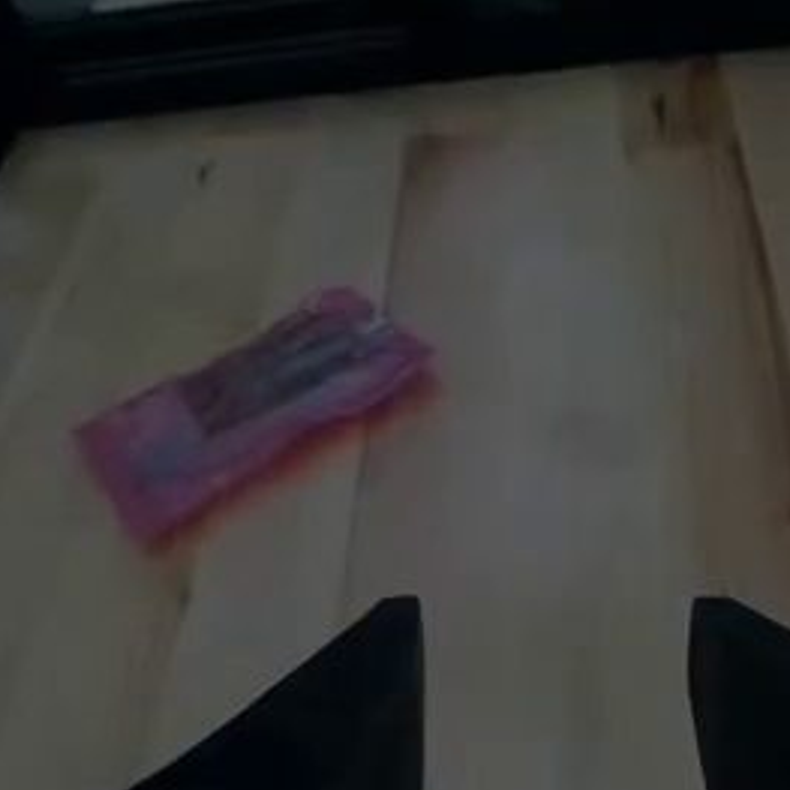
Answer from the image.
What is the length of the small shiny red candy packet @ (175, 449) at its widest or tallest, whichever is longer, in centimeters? Approx. 11.0 centimeters
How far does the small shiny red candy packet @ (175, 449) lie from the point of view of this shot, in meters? Approx. 0.316 meters
